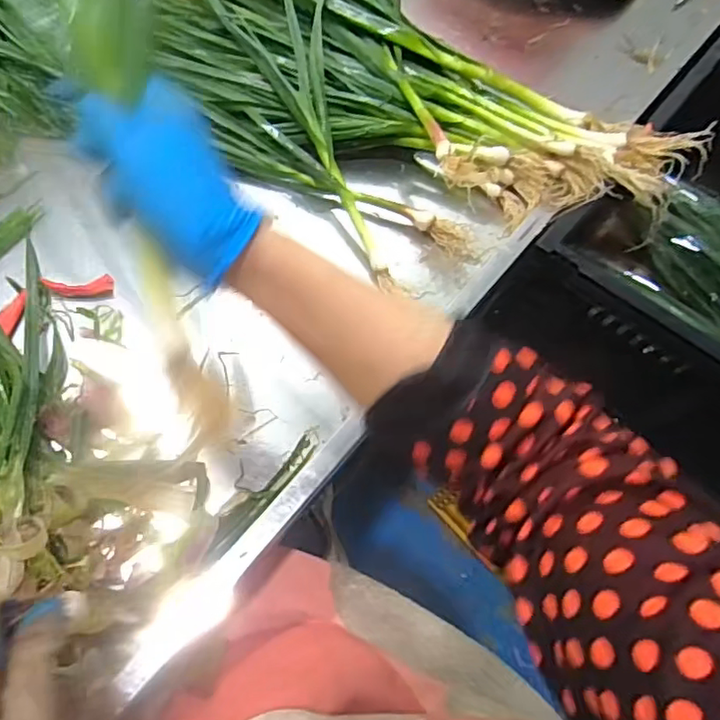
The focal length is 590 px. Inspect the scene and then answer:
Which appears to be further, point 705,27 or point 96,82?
point 705,27

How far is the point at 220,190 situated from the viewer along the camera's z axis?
28.0cm

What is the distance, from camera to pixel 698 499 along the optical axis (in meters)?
0.764

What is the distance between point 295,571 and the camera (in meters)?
0.565

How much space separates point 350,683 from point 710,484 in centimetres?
47.3

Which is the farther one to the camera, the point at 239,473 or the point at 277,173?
the point at 277,173

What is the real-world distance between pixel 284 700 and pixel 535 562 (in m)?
0.283

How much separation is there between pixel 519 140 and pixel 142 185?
0.453 m

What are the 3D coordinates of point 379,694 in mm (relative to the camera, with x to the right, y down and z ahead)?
(7, 268, 501)

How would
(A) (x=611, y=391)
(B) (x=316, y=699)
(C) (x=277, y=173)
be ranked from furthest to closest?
(A) (x=611, y=391) → (C) (x=277, y=173) → (B) (x=316, y=699)

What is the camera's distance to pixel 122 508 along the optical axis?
451mm

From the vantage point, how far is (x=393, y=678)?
51.0 cm

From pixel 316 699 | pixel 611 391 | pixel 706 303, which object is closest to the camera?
pixel 316 699

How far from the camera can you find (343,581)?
1.871 ft

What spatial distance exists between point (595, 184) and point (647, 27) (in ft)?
1.043

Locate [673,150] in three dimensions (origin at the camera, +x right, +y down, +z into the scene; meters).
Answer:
(0.286, -0.202, 0.628)

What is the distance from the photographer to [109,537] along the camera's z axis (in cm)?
43.8

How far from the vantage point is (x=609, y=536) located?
11.02 inches

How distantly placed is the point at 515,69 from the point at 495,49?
0.038 metres

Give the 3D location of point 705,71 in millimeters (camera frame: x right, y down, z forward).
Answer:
(368, -323, 733)

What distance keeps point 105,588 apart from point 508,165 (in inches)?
20.97

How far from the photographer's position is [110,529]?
440 mm

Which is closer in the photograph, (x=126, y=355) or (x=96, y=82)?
(x=96, y=82)
